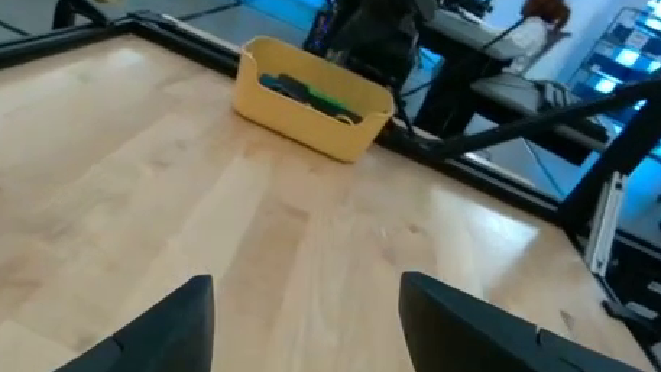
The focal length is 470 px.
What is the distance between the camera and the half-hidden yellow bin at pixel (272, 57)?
66.4 centimetres
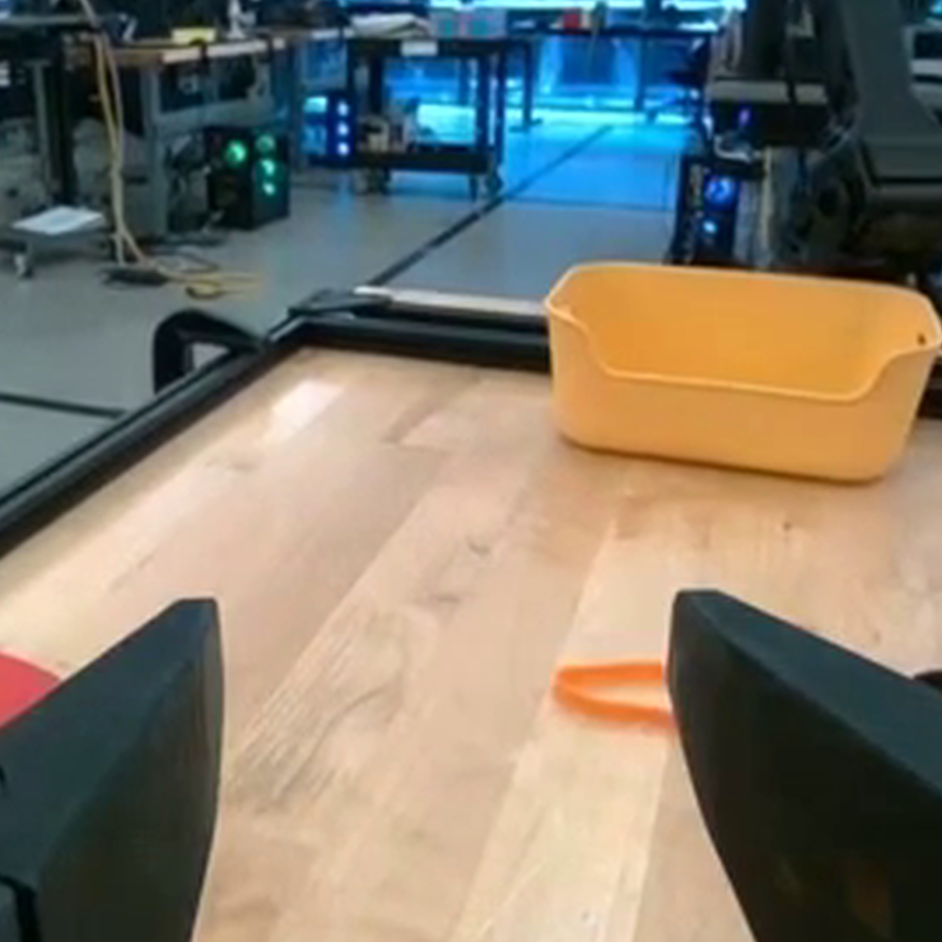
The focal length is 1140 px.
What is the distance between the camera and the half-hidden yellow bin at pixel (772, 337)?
69.1 centimetres
